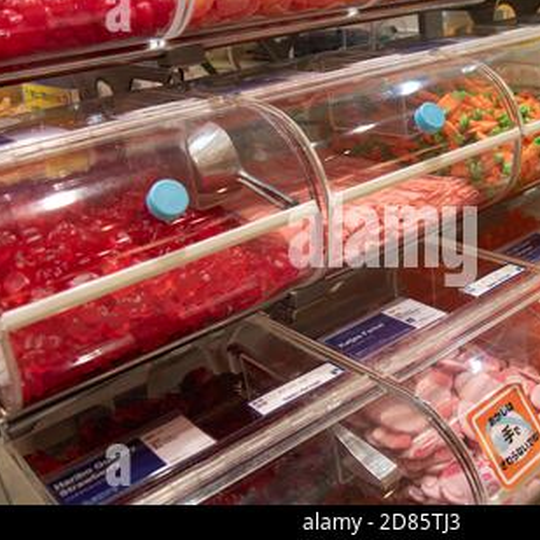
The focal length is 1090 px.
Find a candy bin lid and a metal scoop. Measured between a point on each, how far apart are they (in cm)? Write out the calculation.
Candy bin lid: at (187, 416), depth ≈ 110.7 cm
Metal scoop: at (226, 168), depth ≈ 105.6 cm
Difference across the image ≈ 25.2 cm
Depth difference = 110.7 - 105.6 = 5.1 cm
Total distance = √(difference across the image² + depth difference²) = √(25.2² + 5.1²) = 25.7 cm
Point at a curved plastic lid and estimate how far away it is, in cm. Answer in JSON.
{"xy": [530, 385], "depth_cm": 126.4}
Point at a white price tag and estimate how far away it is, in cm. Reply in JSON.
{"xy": [294, 388], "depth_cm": 113.2}
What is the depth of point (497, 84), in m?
1.318
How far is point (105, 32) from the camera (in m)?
1.045
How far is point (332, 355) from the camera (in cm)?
119.0
